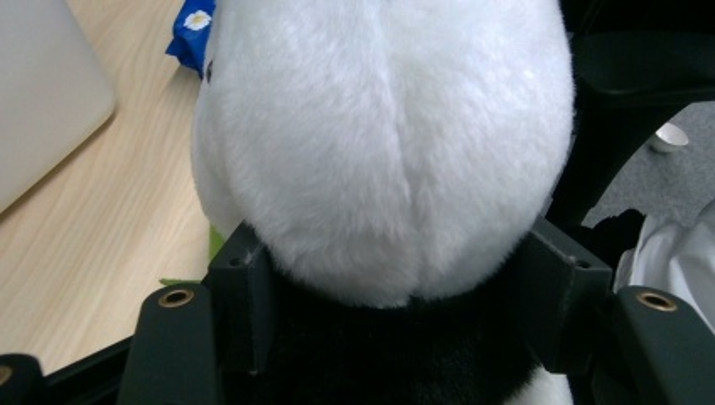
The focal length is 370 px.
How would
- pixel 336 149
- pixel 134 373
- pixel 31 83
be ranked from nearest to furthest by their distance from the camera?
pixel 134 373, pixel 336 149, pixel 31 83

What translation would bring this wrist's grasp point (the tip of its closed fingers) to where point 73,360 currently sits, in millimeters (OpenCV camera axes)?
(-173, 83, 95)

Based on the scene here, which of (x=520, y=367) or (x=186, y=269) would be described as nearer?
(x=520, y=367)

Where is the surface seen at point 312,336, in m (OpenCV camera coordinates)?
(-0.010, 0.031, 0.084)

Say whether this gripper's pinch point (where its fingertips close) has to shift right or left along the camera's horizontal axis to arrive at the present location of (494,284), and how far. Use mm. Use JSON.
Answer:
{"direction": "right", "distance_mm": 26}

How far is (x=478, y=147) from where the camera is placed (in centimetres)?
6.8

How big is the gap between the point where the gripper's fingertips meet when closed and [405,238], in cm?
4.2

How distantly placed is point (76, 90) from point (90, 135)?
4.4 centimetres

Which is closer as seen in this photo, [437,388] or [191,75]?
[437,388]

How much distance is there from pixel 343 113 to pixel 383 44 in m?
0.014

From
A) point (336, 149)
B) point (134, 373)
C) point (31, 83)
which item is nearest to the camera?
point (134, 373)

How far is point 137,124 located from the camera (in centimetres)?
31.1

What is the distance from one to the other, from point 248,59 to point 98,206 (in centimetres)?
25.8

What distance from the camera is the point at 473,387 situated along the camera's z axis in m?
0.079

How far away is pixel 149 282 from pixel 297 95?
0.221m

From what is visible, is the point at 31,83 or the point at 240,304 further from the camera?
the point at 31,83

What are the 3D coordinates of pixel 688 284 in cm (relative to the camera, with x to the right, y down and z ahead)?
(26.0, 6.4, 28.6)

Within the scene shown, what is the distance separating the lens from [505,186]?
2.77 inches

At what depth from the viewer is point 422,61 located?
66mm

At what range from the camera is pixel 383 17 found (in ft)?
0.217

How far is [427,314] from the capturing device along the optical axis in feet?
0.281

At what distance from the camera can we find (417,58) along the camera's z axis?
0.066m

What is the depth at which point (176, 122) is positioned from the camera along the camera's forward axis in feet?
1.035

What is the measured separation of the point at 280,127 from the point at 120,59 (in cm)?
38.1

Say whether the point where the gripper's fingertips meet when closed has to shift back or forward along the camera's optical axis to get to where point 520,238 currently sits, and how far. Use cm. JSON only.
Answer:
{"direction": "back", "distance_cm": 3.0}

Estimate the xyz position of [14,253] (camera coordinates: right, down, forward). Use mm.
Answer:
(-227, 34, 241)

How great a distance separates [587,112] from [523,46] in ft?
1.248
